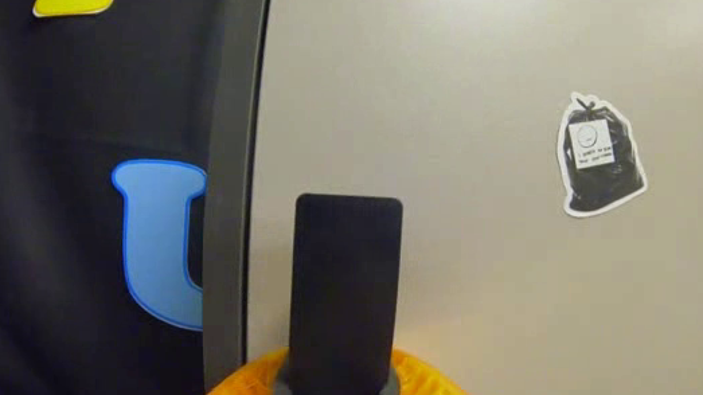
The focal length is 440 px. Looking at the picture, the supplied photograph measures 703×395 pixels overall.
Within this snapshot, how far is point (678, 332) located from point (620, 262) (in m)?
0.057

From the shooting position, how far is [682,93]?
144mm

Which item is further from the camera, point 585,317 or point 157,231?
point 157,231

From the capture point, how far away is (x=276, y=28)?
15.2cm

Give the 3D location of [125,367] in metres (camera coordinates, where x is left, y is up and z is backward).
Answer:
(0.328, -0.298, -0.536)

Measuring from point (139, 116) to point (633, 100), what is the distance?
599 mm

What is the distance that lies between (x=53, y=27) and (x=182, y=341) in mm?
613

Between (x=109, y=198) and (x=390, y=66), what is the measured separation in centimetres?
53.9

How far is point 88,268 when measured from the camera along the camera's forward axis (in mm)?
538

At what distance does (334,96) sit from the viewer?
0.493 ft

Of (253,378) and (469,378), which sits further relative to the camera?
(469,378)

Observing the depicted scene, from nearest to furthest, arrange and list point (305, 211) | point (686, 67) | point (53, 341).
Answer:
point (305, 211) → point (686, 67) → point (53, 341)

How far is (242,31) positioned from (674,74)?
188mm

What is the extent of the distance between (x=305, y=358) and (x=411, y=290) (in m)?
0.050

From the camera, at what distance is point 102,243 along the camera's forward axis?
54.3 cm

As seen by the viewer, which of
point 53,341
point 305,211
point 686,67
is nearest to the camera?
point 305,211

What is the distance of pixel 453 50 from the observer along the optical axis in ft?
0.488

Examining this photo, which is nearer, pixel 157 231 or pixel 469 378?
pixel 469 378

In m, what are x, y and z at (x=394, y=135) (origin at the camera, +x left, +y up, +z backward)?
(-0.015, 0.025, -0.149)

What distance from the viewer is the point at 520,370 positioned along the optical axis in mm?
146

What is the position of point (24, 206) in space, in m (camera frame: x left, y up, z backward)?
(0.500, -0.031, -0.528)

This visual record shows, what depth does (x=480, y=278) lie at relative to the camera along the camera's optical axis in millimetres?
147

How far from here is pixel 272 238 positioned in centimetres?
15.1
